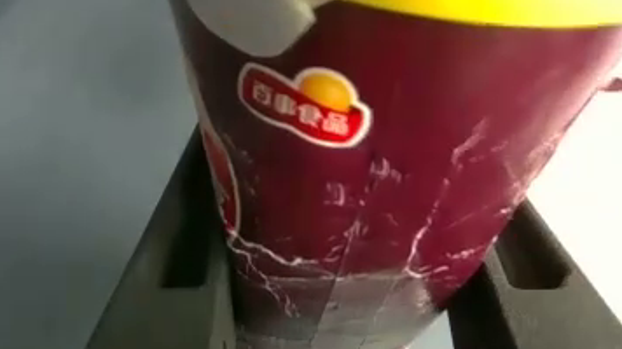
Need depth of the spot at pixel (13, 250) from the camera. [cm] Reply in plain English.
The camera sees the spot at pixel (13, 250) at a depth of 22.1 cm.
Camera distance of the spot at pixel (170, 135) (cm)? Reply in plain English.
Along the camera's viewing axis, the spot at pixel (170, 135) is 26.4 cm out.
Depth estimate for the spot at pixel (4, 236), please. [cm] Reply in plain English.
In camera coordinates, the spot at pixel (4, 236) has a depth of 22.4 cm.
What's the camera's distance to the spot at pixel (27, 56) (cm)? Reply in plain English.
The distance from the camera to the spot at pixel (27, 56) is 28.0 cm.
